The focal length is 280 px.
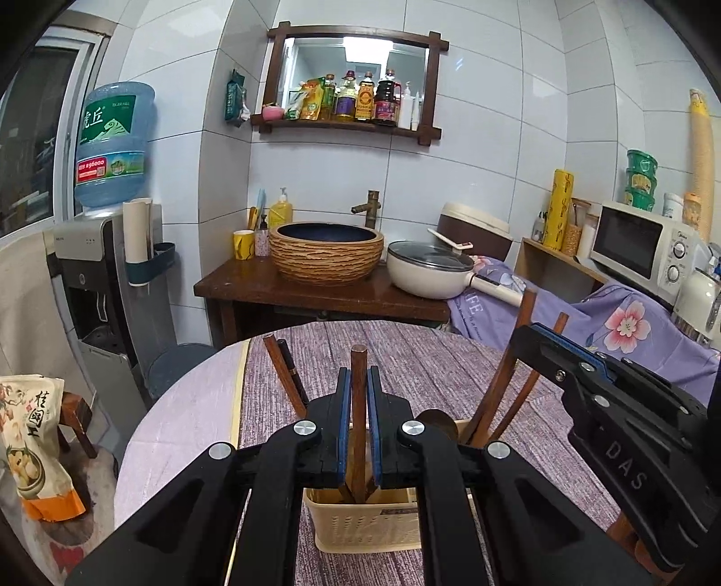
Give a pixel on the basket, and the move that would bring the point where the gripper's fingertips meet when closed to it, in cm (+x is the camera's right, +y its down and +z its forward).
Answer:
(360, 527), offset (0.0, 12.8, 2.2)

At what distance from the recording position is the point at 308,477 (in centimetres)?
6.6

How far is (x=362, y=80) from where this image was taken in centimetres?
84.2

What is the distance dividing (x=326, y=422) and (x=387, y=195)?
3.699 ft

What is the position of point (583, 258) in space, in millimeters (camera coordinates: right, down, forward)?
(870, -174, 807)

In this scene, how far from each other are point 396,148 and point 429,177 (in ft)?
0.610

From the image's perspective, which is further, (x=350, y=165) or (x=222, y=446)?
(x=350, y=165)

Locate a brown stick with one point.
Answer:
[359,360]

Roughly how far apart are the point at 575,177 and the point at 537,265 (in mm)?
499

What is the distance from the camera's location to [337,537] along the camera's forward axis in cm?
17.1

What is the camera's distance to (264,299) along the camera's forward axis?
0.775m

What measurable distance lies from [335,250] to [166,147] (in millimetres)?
672

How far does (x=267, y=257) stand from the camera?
1047 millimetres

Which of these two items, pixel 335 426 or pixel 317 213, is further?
pixel 317 213

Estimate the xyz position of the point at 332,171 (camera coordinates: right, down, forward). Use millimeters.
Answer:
(-114, -545, 1048)

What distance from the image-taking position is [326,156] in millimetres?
1023

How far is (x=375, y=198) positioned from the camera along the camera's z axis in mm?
1015

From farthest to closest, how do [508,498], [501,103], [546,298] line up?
[501,103] > [546,298] > [508,498]

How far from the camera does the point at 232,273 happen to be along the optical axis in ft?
2.860
